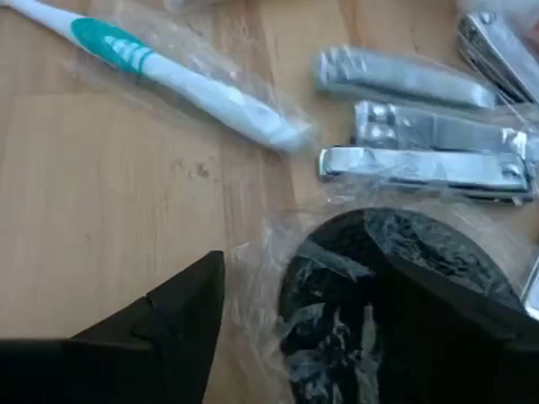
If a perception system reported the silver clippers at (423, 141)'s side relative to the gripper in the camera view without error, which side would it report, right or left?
Right
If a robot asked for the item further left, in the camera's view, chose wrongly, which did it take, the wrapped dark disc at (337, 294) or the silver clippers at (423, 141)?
The silver clippers
